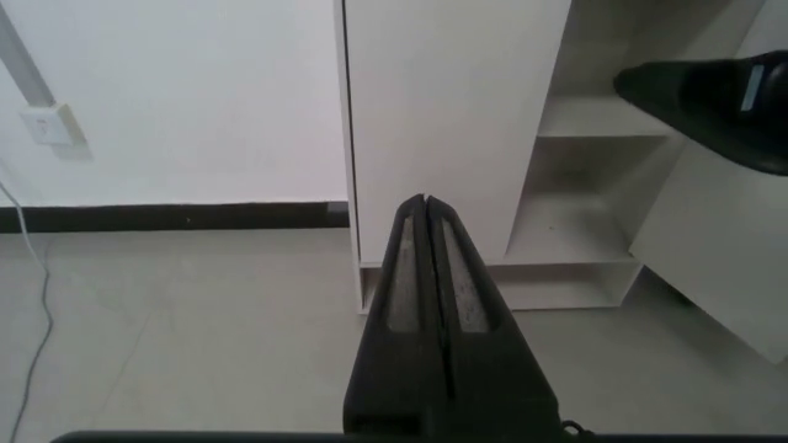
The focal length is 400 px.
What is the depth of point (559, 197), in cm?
88.6
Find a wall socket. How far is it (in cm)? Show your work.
Position in the image: (51, 122)
Opposite edges: (49, 107), (54, 145)
Apparent span = √((54 − 49)² + (145 − 107)²) = 38 px
Actual span ≈ 7.9 cm
Depth = focal length × actual span ÷ apparent span = 400 × 7.9 ÷ 38 = 83.2 cm
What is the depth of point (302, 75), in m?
0.791
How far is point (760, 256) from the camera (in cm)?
56.3
